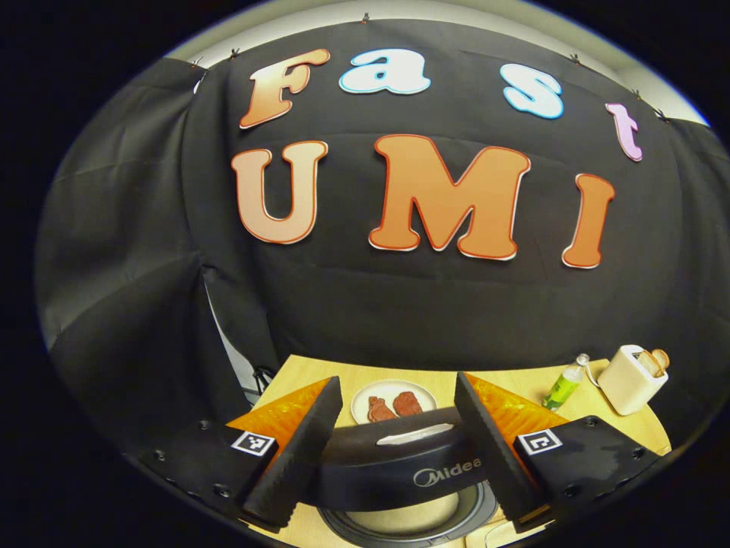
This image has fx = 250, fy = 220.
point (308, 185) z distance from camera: 574 mm
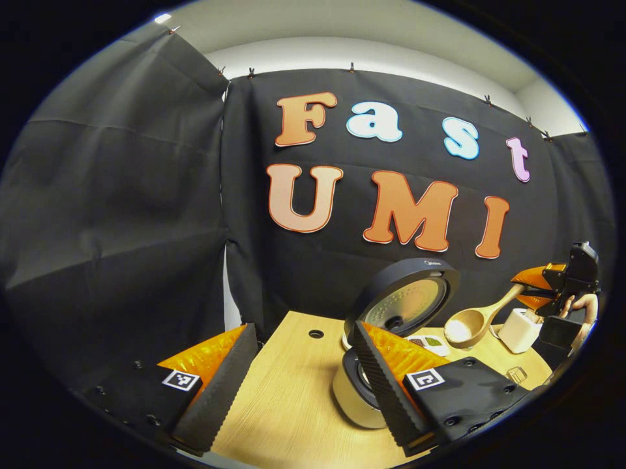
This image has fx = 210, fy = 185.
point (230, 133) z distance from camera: 862 mm
